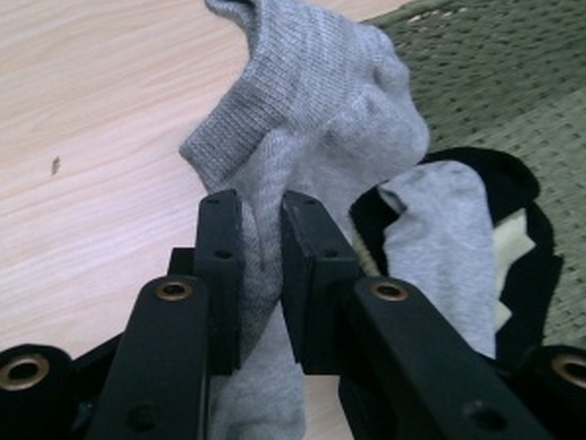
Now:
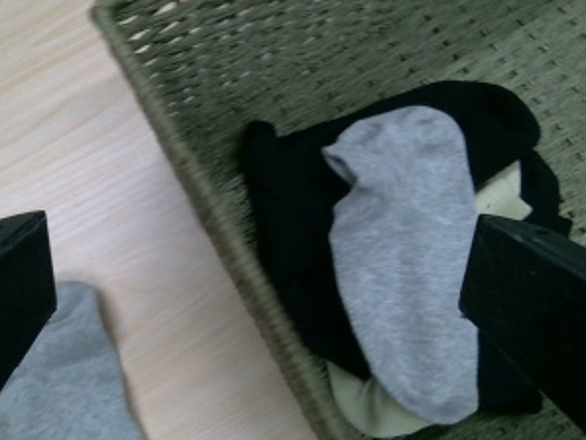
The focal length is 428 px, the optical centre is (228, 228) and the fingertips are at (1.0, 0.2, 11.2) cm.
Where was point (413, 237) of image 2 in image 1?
[447, 255]
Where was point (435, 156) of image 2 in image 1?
[463, 198]
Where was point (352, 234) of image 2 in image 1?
[403, 248]
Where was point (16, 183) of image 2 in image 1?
[123, 191]
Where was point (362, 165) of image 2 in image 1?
[410, 199]
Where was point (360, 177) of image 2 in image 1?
[409, 207]
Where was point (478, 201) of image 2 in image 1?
[496, 233]
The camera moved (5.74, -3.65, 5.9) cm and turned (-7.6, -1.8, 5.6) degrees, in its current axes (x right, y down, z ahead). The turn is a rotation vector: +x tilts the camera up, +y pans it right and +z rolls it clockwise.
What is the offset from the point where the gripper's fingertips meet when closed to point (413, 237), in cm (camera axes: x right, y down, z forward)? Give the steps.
In image 1: (447, 255)
Lens distortion: small
Corrected for the turn = (447, 255) rotated by (7.6, 1.8, -5.6) degrees = (464, 176)
Shift in y = 176 - 237 = -61 px
Pixels from centre = 176 - 228 = -52 px
Depth = (focal length × move down - pixels from centre × move ahead) / shift = (428 × (-3.65) - (-52) × 5.9) / (-61) = (-1562.2 - (-306.8)) / (-61) = -1255.4 / (-61) = 20.6 cm
Right of the camera = (x - centre x) × depth / focal length = (413 - 228) × 20.6 / 428 = 8.9 cm
Down from the camera = (y - centre y) × depth / focal length = (237 - 228) × 20.6 / 428 = 0.4 cm
Offset = (right, down, depth) - fingertips = (8.9, 0.4, 20.6) - (1.0, 0.2, 11.2) = (7.9, 0.2, 9.4) cm
Is that point where the fingertips would close? no
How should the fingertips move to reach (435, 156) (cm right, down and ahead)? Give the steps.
In image 1: (463, 198)
Lens distortion: small
Corrected for the turn = (463, 198) rotated by (7.6, 1.8, -5.6) degrees = (479, 114)
Shift in x = 479 - 435 = 44 px
Pixels from centre = 479 - 228 = 251 px
Depth = (focal length × move right - pixels from centre × move ahead) / shift = (428 × 5.74 - 251 × 5.9) / 44 = (2456.72 - 1480.9) / 44 = 975.82 / 44 = 22.2 cm
Right of the camera = (x - centre x) × depth / focal length = (435 - 228) × 22.2 / 428 = 10.7 cm
Down from the camera = (y - centre y) × depth / focal length = (156 - 228) × 22.2 / 428 = -3.7 cm
Offset = (right, down, depth) - fingertips = (10.7, -3.7, 22.2) - (1.0, 0.2, 11.2) = (9.7, -3.9, 11.0) cm
Is that point where the fingertips would close? no
